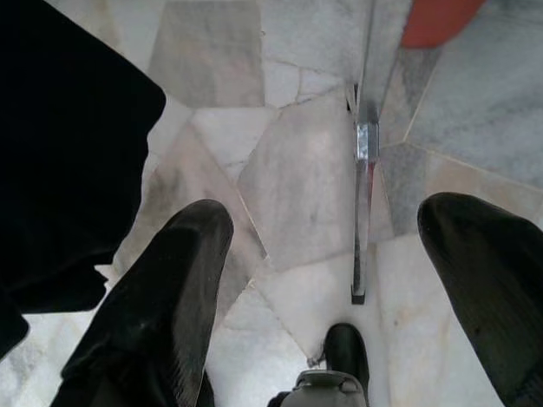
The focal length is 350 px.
The depth of the spot at (332, 344) exceeds that of the spot at (225, 215) by 50.5 centimeters.
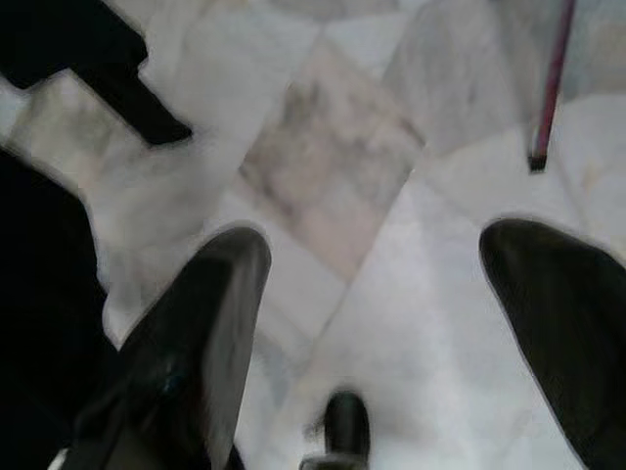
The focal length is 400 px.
The depth of the spot at (169, 224) exceeds that of the spot at (499, 167) by 13.9 centimeters.
